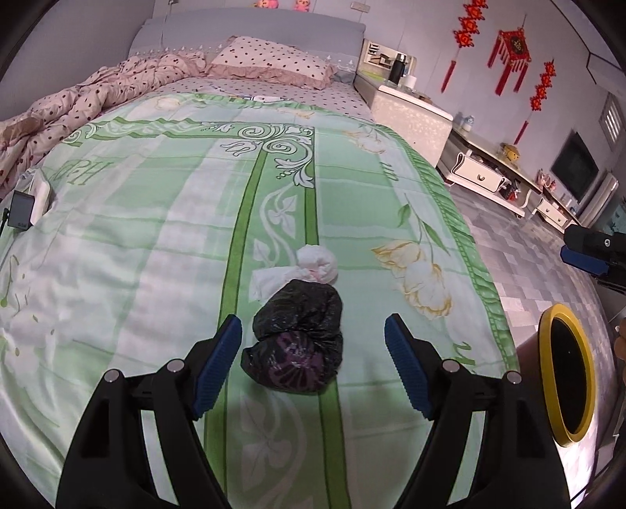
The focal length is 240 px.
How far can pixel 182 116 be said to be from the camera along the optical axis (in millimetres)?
462

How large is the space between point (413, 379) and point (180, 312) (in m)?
0.196

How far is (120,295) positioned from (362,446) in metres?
0.256

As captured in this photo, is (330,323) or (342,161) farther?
(342,161)

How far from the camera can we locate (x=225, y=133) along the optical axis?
433 millimetres

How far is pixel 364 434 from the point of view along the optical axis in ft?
0.464

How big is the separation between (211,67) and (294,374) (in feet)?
5.352

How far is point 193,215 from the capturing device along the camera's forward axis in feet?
0.881

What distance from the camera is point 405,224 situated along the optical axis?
12.51 inches

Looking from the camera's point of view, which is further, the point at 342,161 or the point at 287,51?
the point at 287,51

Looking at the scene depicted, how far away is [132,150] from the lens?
0.339 meters

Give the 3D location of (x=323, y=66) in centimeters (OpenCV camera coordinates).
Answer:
(5.9, -117.5, 117.2)

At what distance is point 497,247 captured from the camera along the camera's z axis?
1374mm

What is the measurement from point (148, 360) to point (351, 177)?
36.9cm

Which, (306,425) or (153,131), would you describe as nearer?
(306,425)

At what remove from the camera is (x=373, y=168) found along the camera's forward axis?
1.348 ft

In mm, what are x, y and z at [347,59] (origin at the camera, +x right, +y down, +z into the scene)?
(242, -1434, 1328)

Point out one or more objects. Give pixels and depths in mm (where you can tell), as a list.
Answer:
- yellow-rimmed trash bin (565, 372)
- crumpled black plastic bag (299, 337): 153 mm
- green bed cover (157, 235): 237 mm
